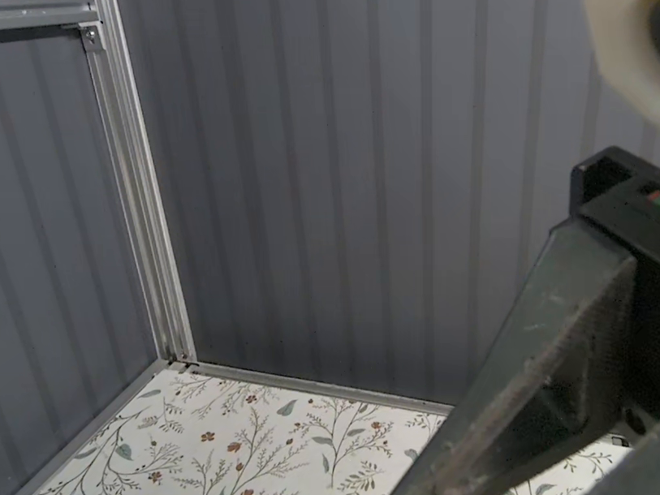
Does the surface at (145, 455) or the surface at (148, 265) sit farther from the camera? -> The surface at (148, 265).
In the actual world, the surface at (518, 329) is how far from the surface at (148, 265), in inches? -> 29.5 in.
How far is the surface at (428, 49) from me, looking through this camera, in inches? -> 22.4 in.
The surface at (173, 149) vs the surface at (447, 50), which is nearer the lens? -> The surface at (447, 50).
